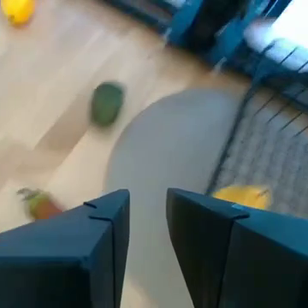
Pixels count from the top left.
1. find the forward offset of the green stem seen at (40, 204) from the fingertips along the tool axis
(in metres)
0.210 m.
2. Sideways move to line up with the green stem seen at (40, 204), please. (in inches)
Left 4.3 in.
